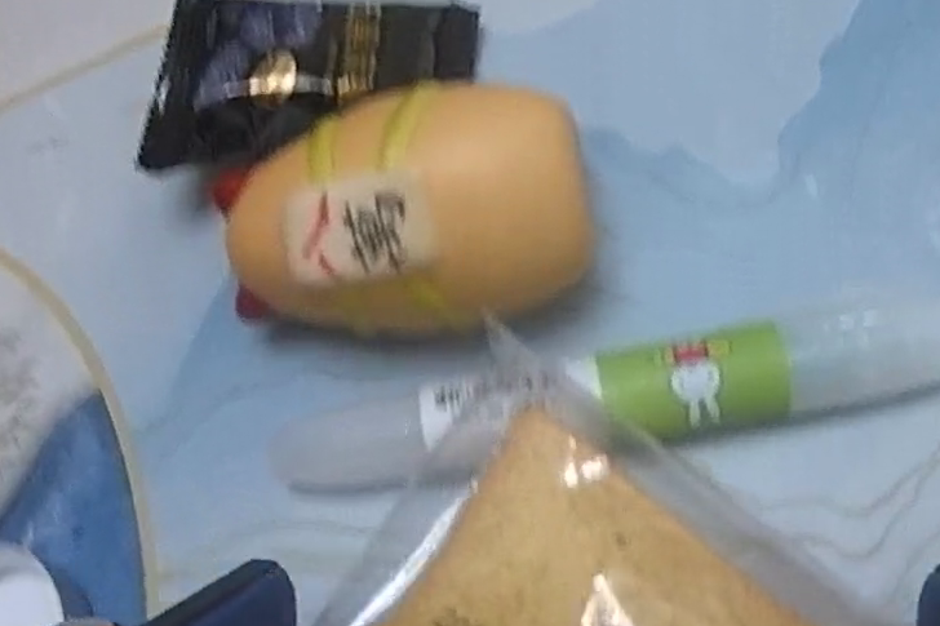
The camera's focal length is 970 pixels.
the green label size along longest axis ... 1.4 inches
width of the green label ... 0.7 inches
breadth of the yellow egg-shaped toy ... 1.8 inches
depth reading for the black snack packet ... 7.8 inches
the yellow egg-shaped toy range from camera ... 6.4 inches
